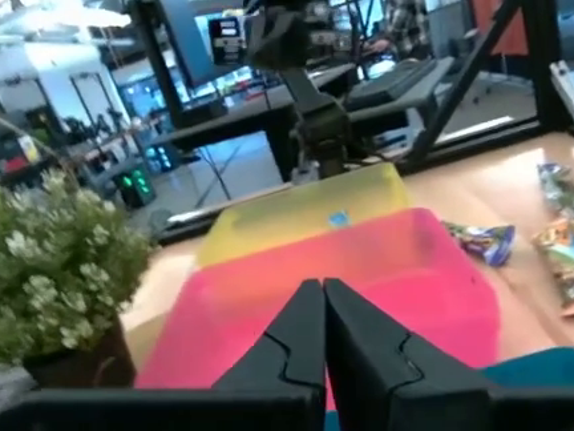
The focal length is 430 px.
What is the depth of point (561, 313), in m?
0.333
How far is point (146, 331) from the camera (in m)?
0.534
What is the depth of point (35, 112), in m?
4.366
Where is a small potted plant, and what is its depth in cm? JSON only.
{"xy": [37, 260], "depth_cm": 32.0}
